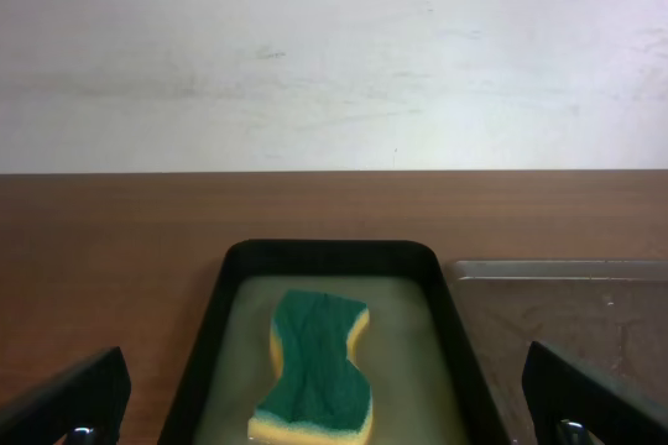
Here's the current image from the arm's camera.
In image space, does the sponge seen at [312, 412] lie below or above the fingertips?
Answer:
below
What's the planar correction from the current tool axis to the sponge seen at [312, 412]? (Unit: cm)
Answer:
left by 0.9 centimeters / down by 13.1 centimeters
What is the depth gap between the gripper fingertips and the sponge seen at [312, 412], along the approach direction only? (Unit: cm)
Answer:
approx. 9.1 centimeters
